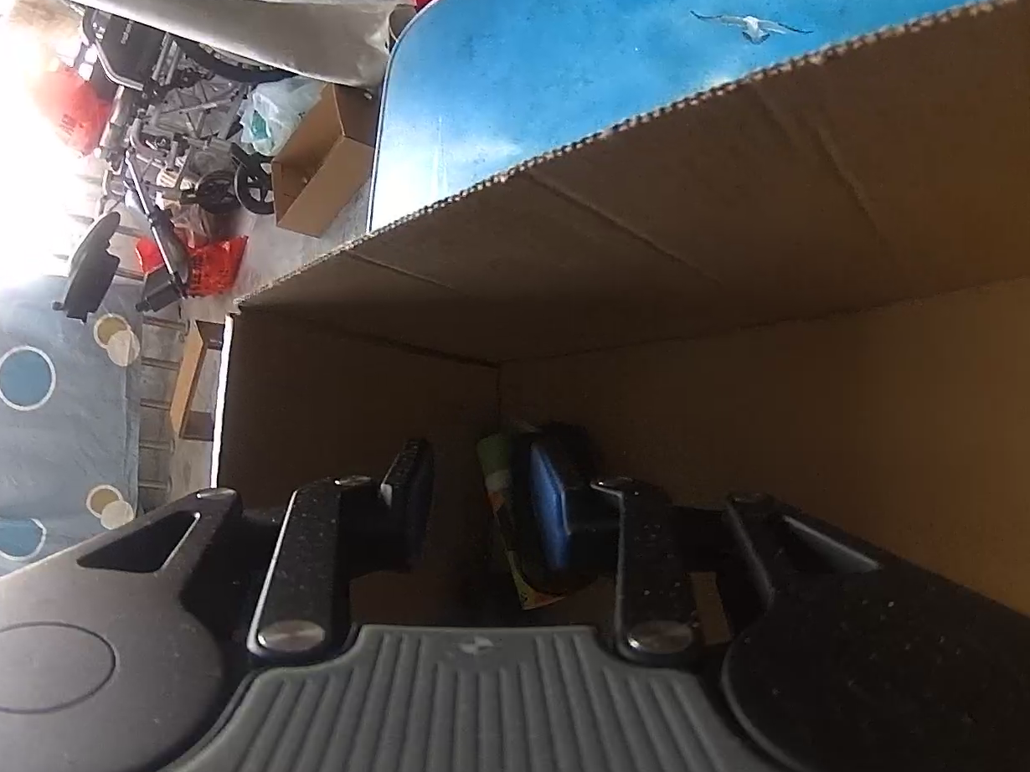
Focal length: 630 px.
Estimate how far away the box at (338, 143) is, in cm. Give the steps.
True span ≈ 36.9 cm
Edges: (279, 225), (371, 98)
Span in the image = √((371 - 279)² + (225 - 98)²) = 157 px
Distance from the camera = focal length × true span / span in the image = 630 × 36.9 / 157 = 148.1 cm
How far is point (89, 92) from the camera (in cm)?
153.1
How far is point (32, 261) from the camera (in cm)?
183.6
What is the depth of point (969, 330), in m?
0.142
